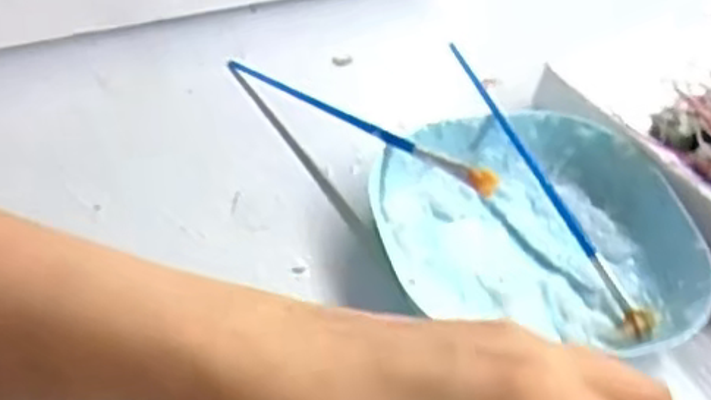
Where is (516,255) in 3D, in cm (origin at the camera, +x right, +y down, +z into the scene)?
(7.0, 2.4, 39.7)

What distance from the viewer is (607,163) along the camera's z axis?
422 millimetres

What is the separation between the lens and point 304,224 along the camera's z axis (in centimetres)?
39.8

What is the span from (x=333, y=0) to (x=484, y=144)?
0.466 ft

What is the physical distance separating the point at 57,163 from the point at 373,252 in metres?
0.151

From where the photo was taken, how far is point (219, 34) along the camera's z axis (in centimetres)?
47.8

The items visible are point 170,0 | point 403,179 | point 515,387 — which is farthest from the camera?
point 170,0

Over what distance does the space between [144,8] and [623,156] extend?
0.816 feet

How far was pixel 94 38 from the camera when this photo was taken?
1.512ft

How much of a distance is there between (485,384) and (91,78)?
28.5 centimetres

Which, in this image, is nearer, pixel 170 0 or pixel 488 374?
pixel 488 374

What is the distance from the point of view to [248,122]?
436mm

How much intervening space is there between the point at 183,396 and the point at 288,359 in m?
0.033

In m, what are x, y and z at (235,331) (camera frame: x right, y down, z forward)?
(-0.034, 0.038, 0.254)

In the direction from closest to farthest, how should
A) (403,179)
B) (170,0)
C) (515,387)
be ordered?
1. (515,387)
2. (403,179)
3. (170,0)

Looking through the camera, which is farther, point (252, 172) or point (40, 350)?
point (252, 172)

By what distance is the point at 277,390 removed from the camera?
0.242 meters

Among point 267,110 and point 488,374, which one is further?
point 267,110

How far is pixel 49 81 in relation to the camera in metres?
0.438

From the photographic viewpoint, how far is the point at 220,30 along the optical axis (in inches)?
18.94

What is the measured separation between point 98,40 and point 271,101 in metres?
0.100

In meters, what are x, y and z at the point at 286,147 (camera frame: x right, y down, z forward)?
(-0.033, -0.025, 0.427)

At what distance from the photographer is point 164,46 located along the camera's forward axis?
0.467 metres
